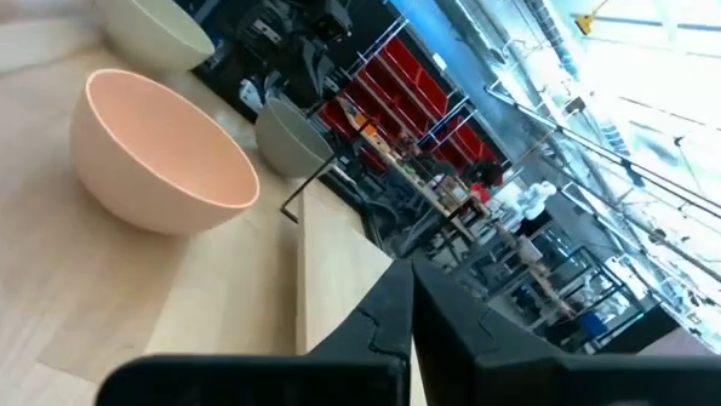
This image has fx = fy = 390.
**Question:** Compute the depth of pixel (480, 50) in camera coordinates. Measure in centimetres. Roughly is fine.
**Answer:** 429 cm.

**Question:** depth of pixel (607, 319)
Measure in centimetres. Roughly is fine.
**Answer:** 459 cm.

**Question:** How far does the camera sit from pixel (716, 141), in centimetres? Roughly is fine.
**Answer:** 349 cm.

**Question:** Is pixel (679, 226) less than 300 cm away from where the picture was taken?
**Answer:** Nope.

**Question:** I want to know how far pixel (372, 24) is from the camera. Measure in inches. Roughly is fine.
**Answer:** 168 in.

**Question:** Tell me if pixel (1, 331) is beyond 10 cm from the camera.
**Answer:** Yep.

